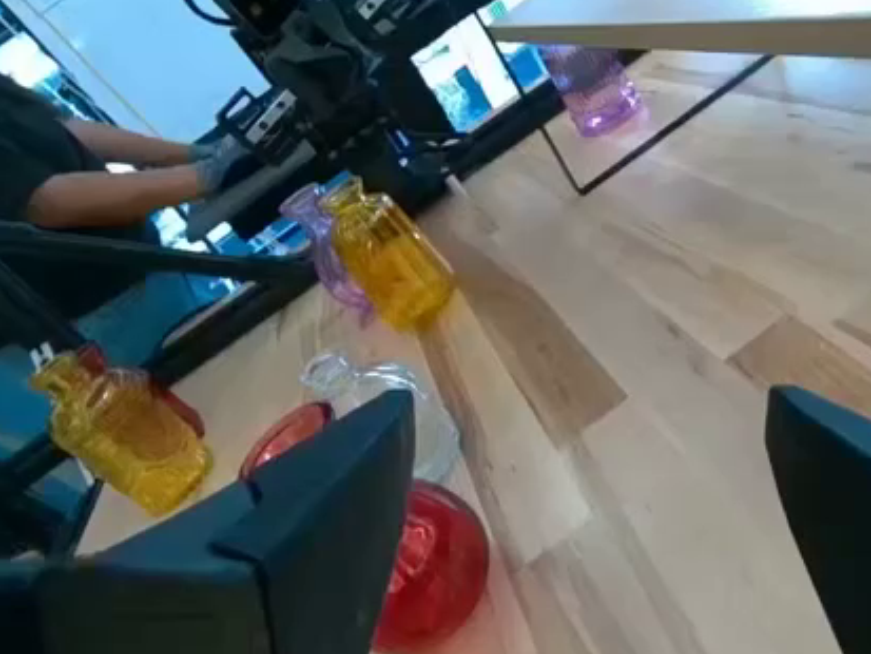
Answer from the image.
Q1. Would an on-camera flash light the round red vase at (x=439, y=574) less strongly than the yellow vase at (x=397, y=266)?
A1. No

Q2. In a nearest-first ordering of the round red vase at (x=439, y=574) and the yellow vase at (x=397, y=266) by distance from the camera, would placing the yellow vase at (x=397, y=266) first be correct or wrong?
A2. Wrong

